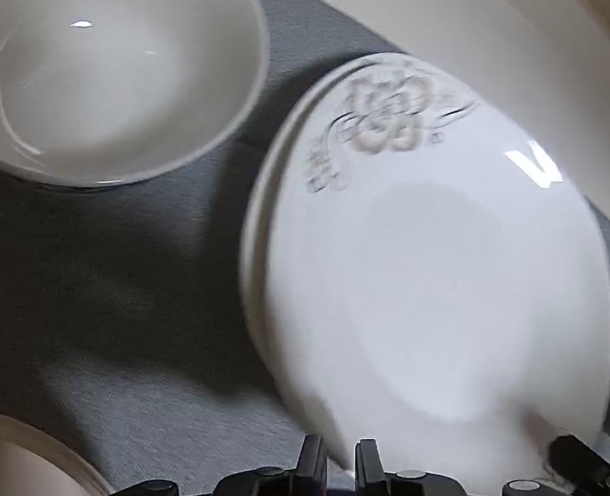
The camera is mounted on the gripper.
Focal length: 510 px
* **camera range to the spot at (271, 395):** 20.1 cm
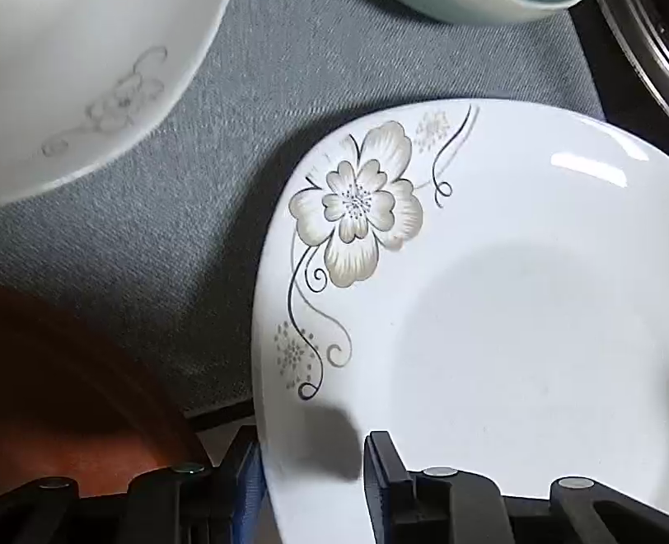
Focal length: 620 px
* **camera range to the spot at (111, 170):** 15.7 cm
